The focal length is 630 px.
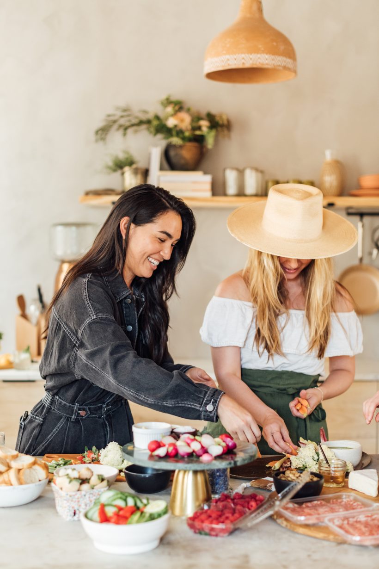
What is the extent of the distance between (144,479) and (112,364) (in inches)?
11.5

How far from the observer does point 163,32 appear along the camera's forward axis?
3.79 meters

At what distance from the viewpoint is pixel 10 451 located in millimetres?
1564

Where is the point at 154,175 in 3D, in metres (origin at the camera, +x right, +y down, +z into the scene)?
(-0.20, -0.63, 3.61)

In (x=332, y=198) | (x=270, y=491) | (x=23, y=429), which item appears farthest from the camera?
(x=332, y=198)

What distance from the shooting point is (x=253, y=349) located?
7.32 ft

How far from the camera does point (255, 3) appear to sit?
2.40 m

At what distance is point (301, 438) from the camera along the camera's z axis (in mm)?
1812

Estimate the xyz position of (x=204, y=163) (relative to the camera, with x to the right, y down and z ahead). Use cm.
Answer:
(9, -74, 382)

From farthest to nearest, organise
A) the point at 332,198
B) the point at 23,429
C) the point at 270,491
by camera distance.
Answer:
the point at 332,198, the point at 23,429, the point at 270,491

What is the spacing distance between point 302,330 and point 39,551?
129cm

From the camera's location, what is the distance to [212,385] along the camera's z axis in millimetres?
2037

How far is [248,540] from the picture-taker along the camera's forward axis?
4.23 ft

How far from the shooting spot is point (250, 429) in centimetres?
155

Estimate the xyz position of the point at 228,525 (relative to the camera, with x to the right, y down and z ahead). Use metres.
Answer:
(0.08, 0.49, 1.28)

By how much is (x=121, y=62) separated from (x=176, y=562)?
323 cm

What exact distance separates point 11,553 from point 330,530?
645mm

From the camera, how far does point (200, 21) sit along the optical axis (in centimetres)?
379

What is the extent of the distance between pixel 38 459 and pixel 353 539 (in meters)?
0.82

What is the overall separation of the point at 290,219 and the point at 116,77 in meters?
2.05

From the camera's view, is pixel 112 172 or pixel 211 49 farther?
pixel 112 172

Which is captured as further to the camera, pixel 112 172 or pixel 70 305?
pixel 112 172
